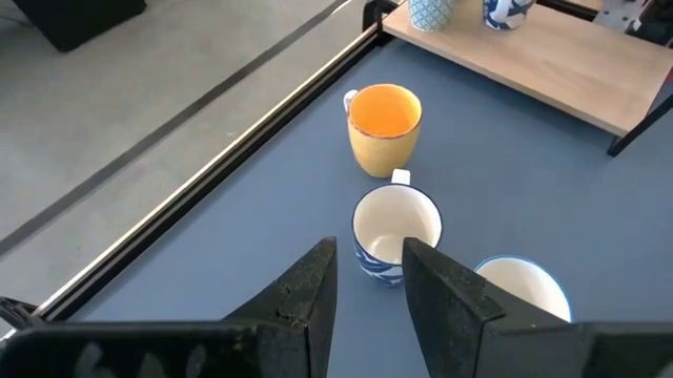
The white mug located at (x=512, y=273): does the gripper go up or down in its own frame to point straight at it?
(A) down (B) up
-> (A) down
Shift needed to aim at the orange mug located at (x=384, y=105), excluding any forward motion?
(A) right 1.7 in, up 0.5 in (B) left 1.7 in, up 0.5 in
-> (A) right 1.7 in, up 0.5 in
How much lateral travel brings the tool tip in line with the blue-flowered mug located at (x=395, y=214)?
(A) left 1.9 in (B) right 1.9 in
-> (B) right 1.9 in
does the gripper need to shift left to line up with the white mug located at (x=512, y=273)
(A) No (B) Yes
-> (A) No
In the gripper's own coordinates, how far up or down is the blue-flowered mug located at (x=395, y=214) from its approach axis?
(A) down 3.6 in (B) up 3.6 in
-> (A) down 3.6 in
